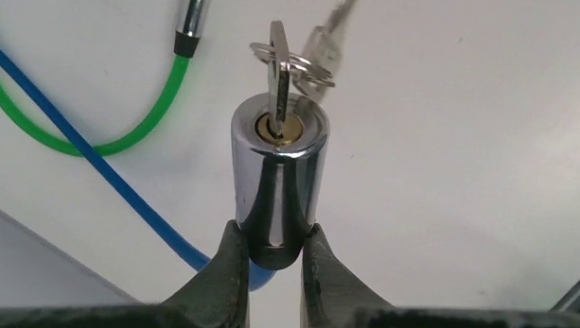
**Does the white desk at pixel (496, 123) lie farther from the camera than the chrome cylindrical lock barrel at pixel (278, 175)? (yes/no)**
yes

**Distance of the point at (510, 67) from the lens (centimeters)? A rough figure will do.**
Estimated at 29 centimeters.

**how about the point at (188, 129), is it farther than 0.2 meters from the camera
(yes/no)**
yes

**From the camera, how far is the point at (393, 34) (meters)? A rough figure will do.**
Its depth is about 0.31 meters.

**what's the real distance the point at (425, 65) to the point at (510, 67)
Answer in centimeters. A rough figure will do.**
approx 6 centimeters

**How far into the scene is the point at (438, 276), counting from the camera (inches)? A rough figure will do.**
Looks like 14 inches.

